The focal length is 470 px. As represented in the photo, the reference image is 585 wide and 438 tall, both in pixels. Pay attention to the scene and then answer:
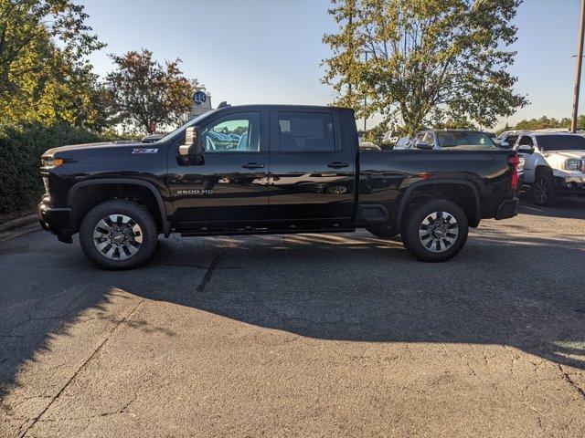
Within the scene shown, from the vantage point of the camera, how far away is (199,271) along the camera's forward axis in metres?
5.71

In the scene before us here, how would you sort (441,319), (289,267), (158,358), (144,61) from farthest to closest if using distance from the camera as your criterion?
(144,61) → (289,267) → (441,319) → (158,358)

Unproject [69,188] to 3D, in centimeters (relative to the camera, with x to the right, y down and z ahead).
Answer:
(-262, -36, 548)

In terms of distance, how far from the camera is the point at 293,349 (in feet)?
11.8

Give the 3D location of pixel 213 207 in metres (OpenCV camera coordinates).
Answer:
(-0.96, -0.14, 5.69)

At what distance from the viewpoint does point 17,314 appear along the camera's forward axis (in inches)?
169

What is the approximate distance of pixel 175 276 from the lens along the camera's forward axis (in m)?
5.48

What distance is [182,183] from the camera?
5.57 metres

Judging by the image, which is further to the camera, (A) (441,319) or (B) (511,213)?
(B) (511,213)

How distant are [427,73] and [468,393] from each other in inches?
619

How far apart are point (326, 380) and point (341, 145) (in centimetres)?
349

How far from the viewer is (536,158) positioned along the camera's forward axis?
12320 millimetres

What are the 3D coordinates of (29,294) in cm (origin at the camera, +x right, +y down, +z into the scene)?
(-274, 79, 487)

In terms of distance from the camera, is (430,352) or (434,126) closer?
(430,352)

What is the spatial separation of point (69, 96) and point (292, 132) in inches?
534

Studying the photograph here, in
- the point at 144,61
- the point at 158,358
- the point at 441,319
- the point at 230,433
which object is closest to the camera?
the point at 230,433

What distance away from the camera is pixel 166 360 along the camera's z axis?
342 cm

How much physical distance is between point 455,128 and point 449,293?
44.3ft

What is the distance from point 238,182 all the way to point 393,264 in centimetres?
225

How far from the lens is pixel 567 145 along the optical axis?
490 inches

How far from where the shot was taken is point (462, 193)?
6219mm

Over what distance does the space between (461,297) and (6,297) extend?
462 centimetres
